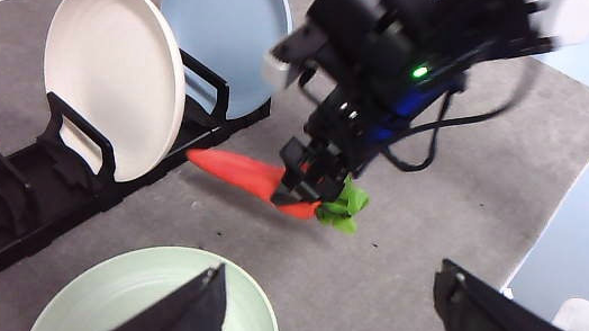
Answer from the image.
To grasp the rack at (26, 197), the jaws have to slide left.
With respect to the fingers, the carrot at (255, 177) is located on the left.
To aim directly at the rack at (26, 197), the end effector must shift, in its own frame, down.
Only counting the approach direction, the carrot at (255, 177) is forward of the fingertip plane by 37.4 cm.
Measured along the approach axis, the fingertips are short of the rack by 30.5 cm.
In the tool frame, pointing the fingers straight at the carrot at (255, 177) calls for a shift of 7.9 cm to the left and 11.3 cm down.
